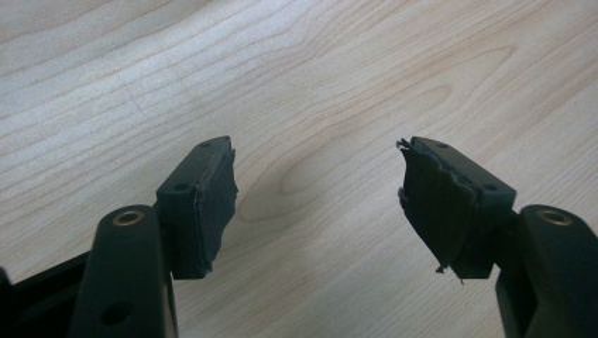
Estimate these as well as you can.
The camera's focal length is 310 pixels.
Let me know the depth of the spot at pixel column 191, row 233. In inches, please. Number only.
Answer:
3.0
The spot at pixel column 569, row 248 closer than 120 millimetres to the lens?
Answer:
Yes.
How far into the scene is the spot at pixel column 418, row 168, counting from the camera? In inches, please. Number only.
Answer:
3.9
